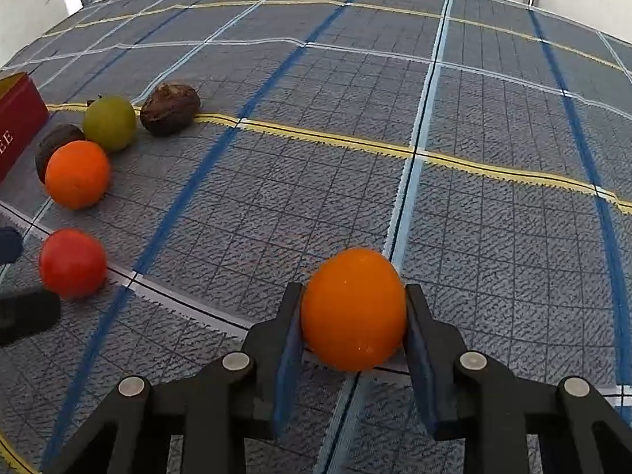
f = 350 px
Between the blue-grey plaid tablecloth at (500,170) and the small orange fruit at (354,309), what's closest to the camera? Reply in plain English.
Comparing how far the blue-grey plaid tablecloth at (500,170) and the small orange fruit at (354,309) are from the camera, the nearer is the small orange fruit.
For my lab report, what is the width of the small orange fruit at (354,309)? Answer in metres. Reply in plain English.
A gripper closing on the small orange fruit at (354,309) needs an opening of about 0.032 m.
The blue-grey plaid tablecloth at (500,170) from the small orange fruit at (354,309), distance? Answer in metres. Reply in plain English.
Going straight from the blue-grey plaid tablecloth at (500,170) to the small orange fruit at (354,309) covers 0.117 m.
